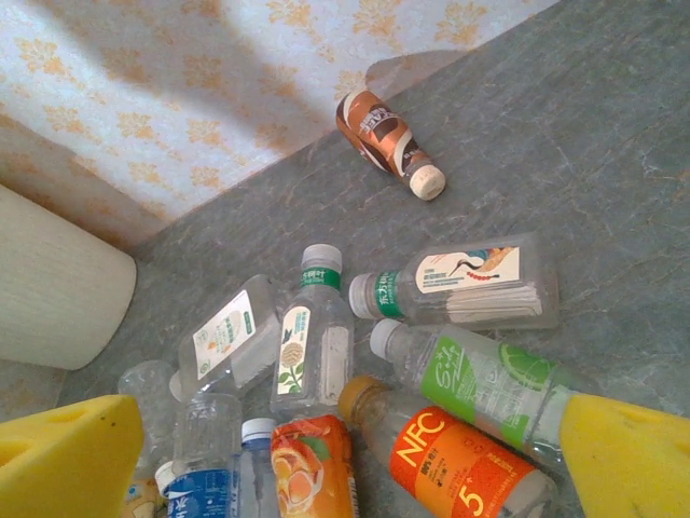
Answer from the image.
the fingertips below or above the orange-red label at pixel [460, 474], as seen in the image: above
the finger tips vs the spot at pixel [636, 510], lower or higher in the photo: higher
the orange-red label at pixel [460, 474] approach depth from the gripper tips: 9.4 centimeters
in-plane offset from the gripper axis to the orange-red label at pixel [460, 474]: right: 6.4 centimeters and down: 14.7 centimeters
